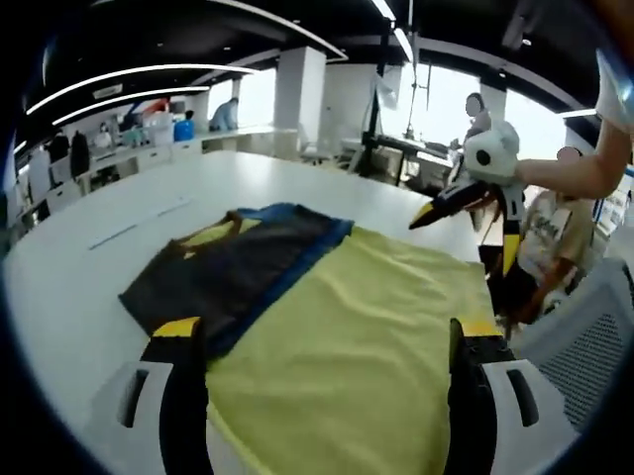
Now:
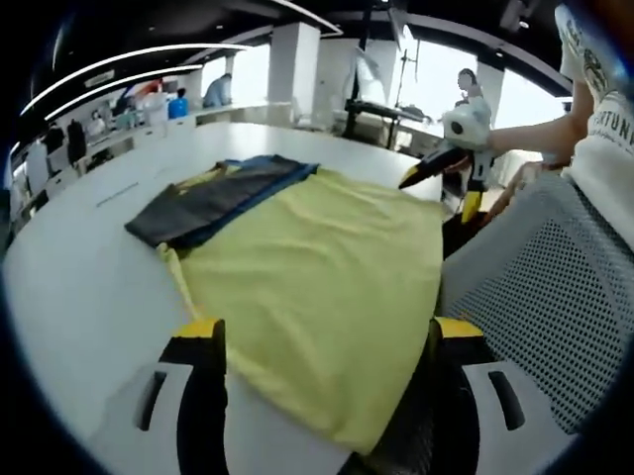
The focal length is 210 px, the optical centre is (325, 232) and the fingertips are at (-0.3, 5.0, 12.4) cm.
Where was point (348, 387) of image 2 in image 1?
out of view
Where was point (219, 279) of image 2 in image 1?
[258, 408]
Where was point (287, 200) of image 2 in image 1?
[327, 279]
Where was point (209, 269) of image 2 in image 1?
[242, 391]
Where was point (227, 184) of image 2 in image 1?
[246, 250]
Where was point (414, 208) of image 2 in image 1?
[462, 277]
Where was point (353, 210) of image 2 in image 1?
[403, 290]
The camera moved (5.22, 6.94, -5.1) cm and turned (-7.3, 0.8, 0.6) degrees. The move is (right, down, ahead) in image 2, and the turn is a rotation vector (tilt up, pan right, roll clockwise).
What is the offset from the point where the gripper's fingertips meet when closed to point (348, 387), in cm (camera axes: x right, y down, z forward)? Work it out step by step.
Match in image 1: out of view, so can't triangulate
Depth ≈ 11.0 cm
Right of the camera ≈ 1.5 cm
Down from the camera ≈ 10.1 cm
Offset = (right, down, depth) − fingertips = (1.5, 10.1, 11.0) − (-0.3, 5.0, 12.4) = (1.8, 5.1, -1.4) cm
Is that point where the fingertips would close? no
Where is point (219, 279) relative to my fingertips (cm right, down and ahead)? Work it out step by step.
Match in image 1: (258, 408)
Lens distortion: too large to triangulate
Depth ≈ 17.3 cm
Right of the camera ≈ -9.8 cm
Down from the camera ≈ 4.3 cm
Offset = (right, down, depth) − fingertips = (-9.8, 4.3, 17.3) − (-0.3, 5.0, 12.4) = (-9.5, -0.7, 4.9) cm
Is that point where the fingertips would close? no
